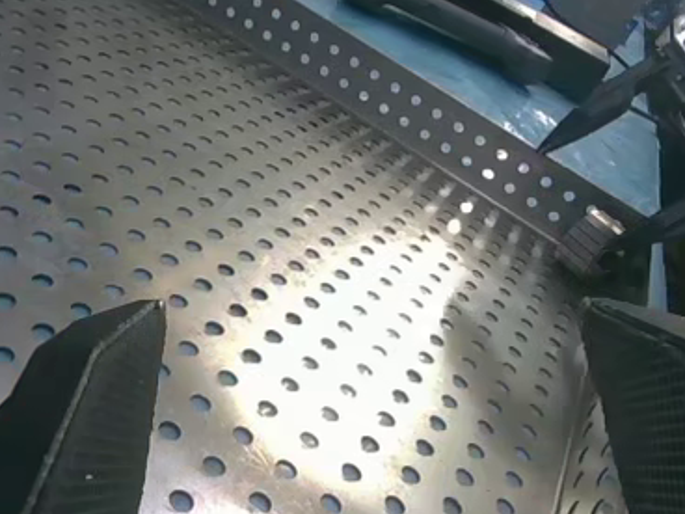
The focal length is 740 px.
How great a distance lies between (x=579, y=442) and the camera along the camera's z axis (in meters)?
0.26

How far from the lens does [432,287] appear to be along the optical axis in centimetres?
31.5

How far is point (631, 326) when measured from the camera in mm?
94

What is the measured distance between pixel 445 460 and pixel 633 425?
144 millimetres

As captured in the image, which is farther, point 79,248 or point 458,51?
point 458,51

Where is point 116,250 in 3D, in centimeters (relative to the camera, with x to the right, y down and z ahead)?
(-7.4, -0.2, 23.6)

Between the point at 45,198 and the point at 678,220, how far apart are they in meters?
0.30

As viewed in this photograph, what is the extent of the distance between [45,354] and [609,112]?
372 millimetres

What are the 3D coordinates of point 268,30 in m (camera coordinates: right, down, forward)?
(-0.046, -0.142, 0.456)

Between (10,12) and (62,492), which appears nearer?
(62,492)

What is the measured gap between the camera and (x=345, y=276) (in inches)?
11.49

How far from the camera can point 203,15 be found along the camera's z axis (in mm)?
467

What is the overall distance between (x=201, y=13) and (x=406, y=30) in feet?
0.94

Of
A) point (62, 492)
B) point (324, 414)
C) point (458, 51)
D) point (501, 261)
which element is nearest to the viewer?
point (62, 492)

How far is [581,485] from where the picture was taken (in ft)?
0.76

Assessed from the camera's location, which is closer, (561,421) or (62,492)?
(62,492)

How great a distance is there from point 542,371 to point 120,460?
247 millimetres

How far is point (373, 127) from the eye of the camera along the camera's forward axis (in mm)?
441

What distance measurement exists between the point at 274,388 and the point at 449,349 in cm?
8.8

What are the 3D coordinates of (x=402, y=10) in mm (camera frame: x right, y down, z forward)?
(58, -235, 699)

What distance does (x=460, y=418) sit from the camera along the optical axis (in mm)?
250

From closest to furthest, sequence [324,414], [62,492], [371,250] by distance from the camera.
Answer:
[62,492]
[324,414]
[371,250]

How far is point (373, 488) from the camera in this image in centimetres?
20.4
